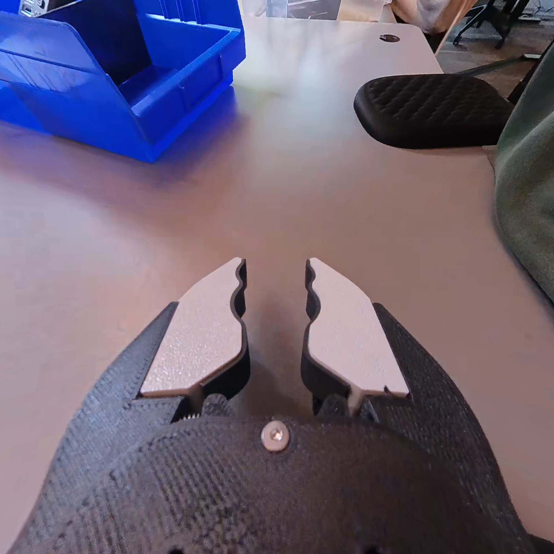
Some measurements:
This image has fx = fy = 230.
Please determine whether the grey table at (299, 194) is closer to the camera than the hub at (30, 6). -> yes
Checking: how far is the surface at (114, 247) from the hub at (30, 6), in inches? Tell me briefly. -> As the crow flies, the surface at (114, 247) to the hub at (30, 6) is 13.5 in.
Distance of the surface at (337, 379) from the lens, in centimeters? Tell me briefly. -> The depth of the surface at (337, 379) is 6.6 cm.
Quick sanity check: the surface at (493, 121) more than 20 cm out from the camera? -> yes
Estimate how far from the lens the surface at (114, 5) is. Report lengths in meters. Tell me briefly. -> From the lens, the surface at (114, 5) is about 0.270 m away.
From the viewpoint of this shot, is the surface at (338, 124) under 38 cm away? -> yes
